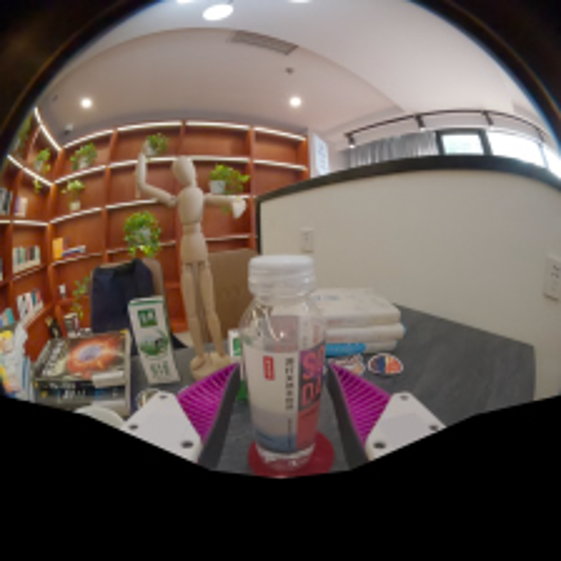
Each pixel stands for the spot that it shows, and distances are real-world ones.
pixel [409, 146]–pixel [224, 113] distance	2.138 meters.
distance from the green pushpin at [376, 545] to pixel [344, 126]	Not visible.
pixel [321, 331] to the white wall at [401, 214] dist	0.564 meters.
